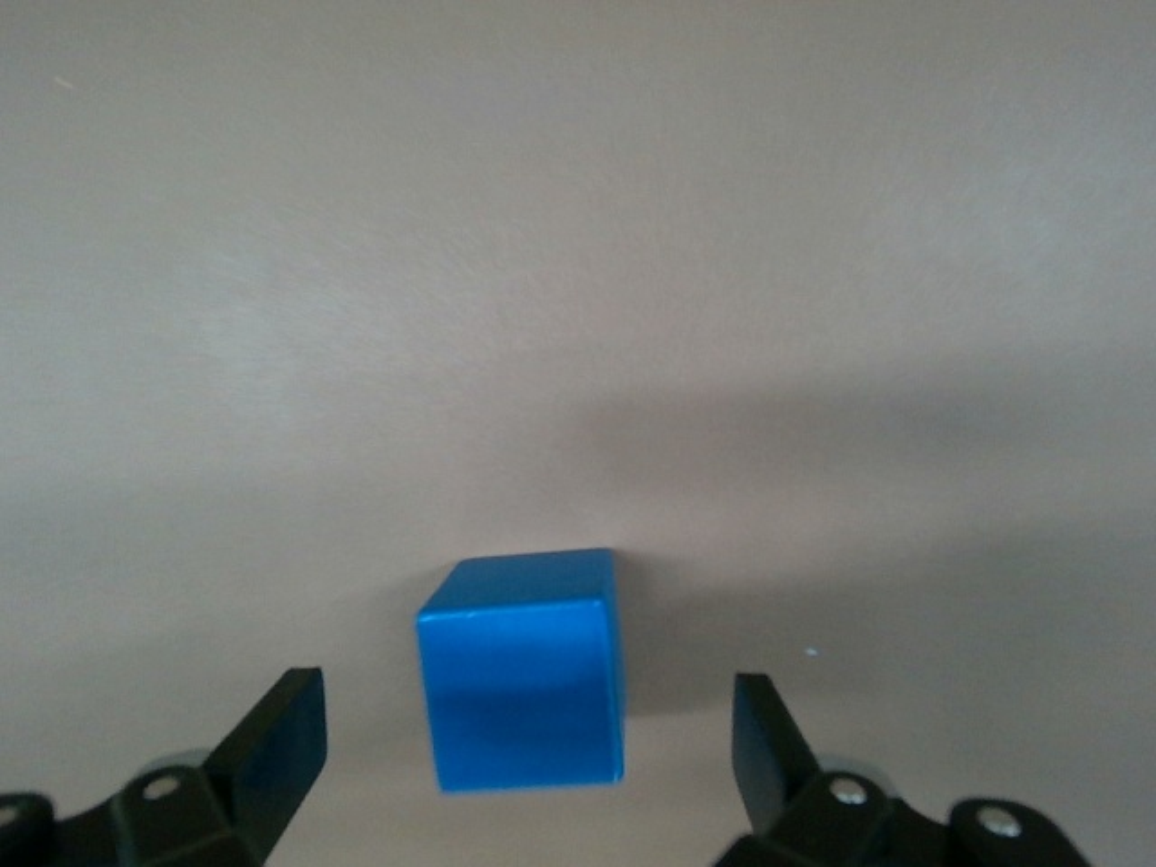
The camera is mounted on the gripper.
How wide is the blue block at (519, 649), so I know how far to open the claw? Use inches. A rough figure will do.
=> Approx. 2 in
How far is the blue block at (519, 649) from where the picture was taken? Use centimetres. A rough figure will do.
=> Approx. 18 cm
